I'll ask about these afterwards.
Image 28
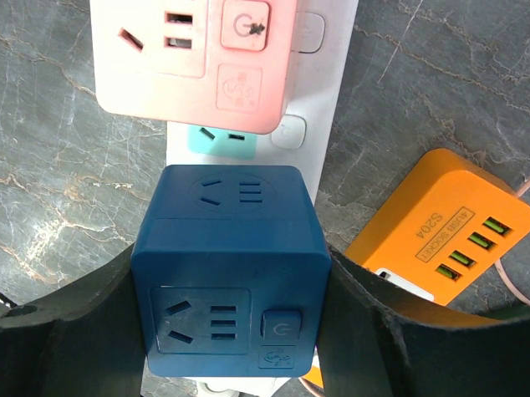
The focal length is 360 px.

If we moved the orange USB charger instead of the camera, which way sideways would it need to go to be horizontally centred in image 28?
Left
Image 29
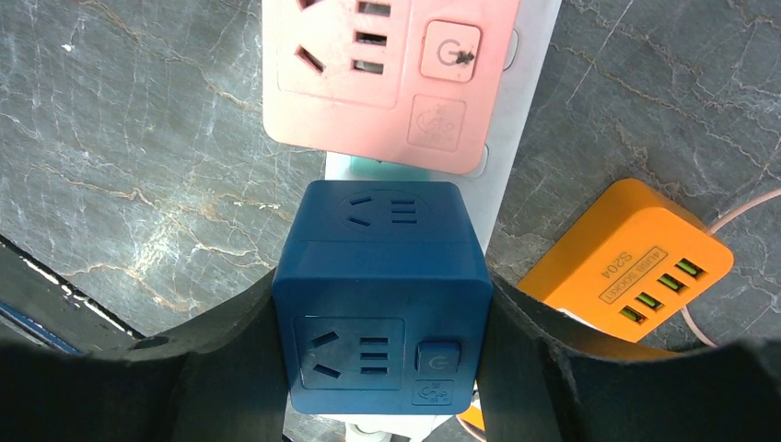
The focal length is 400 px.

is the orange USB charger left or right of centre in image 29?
Right
